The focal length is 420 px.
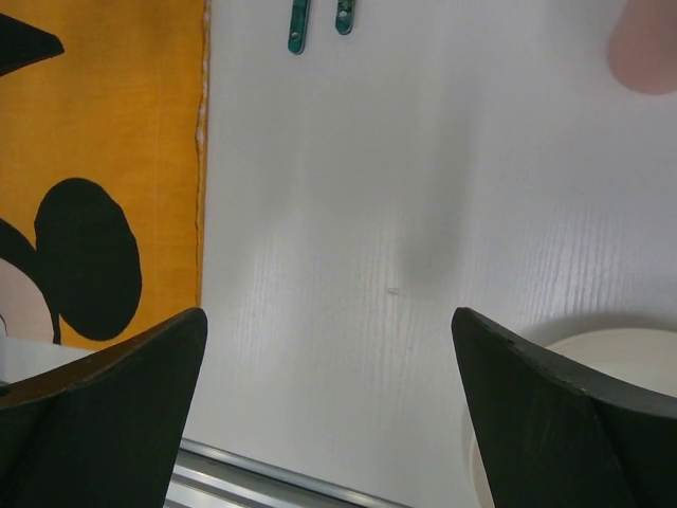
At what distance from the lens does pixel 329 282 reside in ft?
1.10

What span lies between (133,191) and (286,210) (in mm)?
158

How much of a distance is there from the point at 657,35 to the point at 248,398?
40.1 centimetres

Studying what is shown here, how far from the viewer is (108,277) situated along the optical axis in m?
0.41

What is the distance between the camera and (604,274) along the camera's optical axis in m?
0.28

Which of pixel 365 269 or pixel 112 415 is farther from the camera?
pixel 365 269

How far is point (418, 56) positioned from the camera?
30.2 centimetres

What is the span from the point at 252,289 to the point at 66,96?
0.28 metres

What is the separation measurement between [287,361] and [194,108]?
23.5 centimetres

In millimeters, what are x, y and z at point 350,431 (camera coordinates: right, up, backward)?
(10, -143, -341)

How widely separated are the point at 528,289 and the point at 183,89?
32.9 centimetres

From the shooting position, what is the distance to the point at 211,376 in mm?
379

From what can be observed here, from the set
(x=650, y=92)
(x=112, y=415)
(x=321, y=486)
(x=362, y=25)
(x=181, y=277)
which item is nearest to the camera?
(x=112, y=415)

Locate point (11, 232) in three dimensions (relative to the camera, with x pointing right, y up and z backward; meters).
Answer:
(-0.356, 0.027, -0.445)

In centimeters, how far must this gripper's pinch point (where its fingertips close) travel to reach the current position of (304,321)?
20.1

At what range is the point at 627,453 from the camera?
0.202 ft

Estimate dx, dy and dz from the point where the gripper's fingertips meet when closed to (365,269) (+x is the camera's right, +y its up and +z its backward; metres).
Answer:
(0.025, 0.011, -0.177)

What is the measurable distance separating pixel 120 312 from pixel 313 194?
0.763ft

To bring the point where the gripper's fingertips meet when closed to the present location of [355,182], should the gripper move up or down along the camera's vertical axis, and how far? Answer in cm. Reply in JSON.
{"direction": "up", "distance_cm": 7.9}

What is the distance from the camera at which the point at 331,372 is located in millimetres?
342

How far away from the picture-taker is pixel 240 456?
1.237 ft

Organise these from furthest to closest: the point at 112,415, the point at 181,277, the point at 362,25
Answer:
the point at 181,277, the point at 362,25, the point at 112,415

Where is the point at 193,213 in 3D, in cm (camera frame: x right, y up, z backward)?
(-13.0, 4.0, -37.1)

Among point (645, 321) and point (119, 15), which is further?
point (119, 15)

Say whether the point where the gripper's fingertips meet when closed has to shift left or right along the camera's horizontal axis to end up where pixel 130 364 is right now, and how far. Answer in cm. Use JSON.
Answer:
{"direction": "left", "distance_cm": 4.4}

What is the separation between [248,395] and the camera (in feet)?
1.21

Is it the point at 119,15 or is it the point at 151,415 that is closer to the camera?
the point at 151,415
